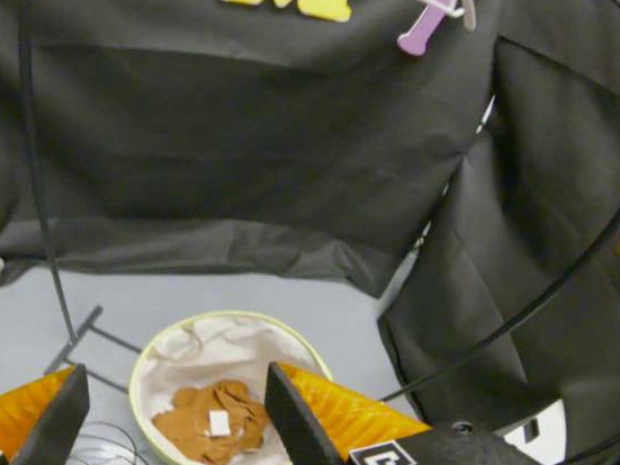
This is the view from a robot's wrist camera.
Along the camera's viewing axis, point x=423, y=97 is 38.1 inches out.
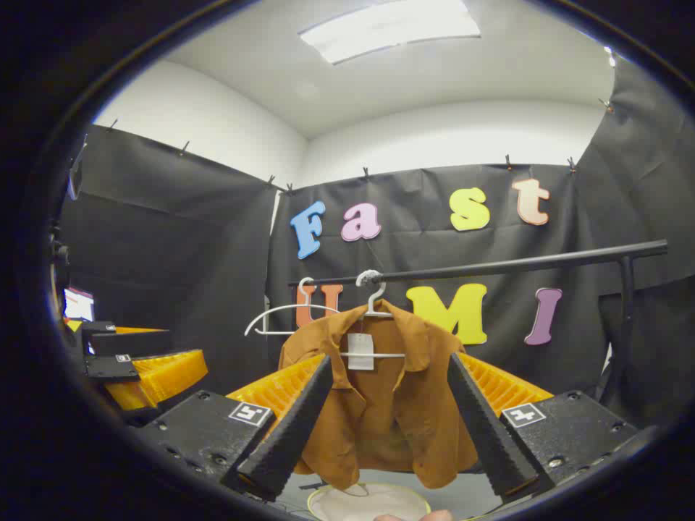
Along the camera's viewing axis, point x=460, y=202 is 38.6 inches out.
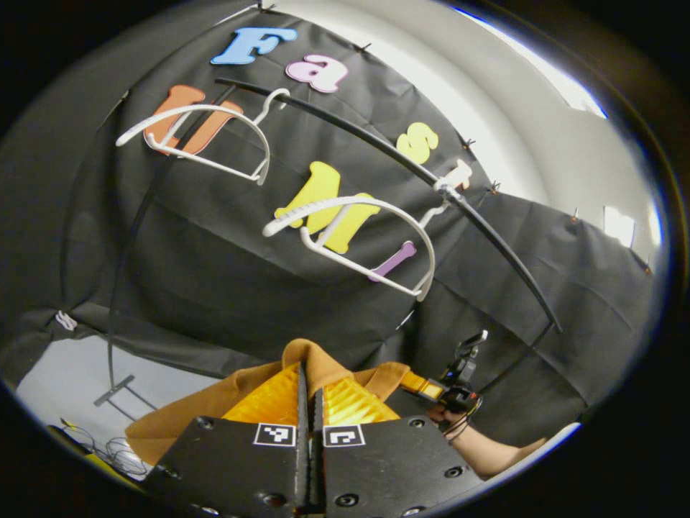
Along the camera's viewing axis, point x=449, y=215 is 43.0 inches out.
